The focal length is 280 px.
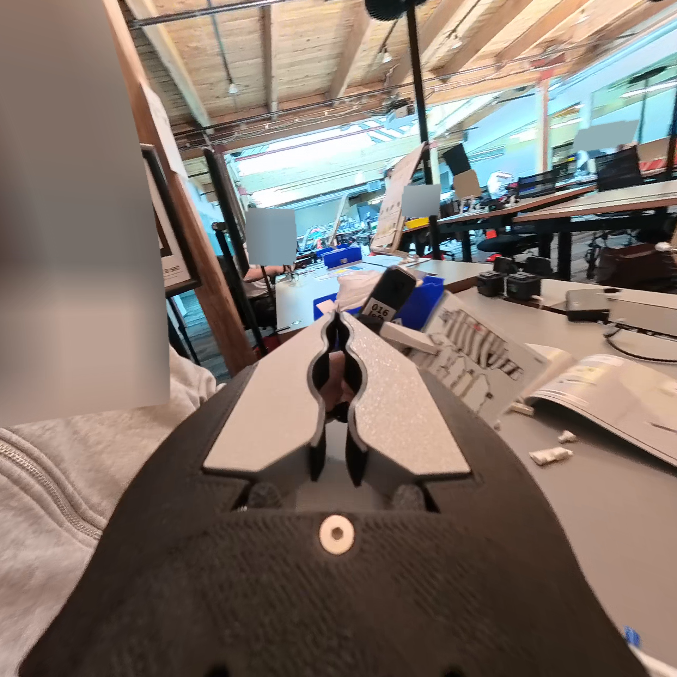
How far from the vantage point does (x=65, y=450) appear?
0.687 ft

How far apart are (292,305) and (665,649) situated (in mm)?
1105

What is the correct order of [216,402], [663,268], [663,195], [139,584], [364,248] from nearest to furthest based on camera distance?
[139,584], [216,402], [663,195], [663,268], [364,248]

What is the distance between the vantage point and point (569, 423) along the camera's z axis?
1.073ft

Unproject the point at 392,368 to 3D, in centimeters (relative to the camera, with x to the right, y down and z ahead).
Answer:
(1.8, 1.0, 9.5)

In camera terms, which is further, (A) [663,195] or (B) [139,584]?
(A) [663,195]

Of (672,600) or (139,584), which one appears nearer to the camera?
(139,584)

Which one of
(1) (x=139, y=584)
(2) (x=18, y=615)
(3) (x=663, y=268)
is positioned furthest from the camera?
(3) (x=663, y=268)

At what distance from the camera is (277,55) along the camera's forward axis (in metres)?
4.010

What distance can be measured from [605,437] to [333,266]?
6.204ft

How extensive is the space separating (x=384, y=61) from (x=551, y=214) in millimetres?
4643

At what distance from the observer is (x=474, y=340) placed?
0.211 meters

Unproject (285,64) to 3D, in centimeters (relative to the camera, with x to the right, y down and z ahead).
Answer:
(-79.5, -413.0, 428.4)

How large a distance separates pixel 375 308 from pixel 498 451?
0.317 m

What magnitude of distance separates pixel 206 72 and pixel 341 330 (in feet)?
18.895

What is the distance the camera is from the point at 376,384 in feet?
0.288

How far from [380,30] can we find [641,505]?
5946 mm

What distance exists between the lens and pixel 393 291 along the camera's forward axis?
37.1cm

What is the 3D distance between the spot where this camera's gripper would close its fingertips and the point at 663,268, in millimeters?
2779

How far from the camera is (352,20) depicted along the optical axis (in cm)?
378.2

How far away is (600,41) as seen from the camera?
4.869 m

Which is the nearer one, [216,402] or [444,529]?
[444,529]

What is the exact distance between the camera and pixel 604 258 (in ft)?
7.090

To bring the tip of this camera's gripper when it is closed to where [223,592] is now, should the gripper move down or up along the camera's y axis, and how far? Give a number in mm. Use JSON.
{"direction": "down", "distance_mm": 53}

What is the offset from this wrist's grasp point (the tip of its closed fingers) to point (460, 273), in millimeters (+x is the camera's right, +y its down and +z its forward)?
(415, -206, 815)

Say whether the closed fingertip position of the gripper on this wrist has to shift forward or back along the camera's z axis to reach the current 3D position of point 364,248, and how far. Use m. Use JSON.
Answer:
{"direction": "forward", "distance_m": 3.071}

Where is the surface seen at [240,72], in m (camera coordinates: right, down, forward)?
(-1.458, -3.955, 4.217)
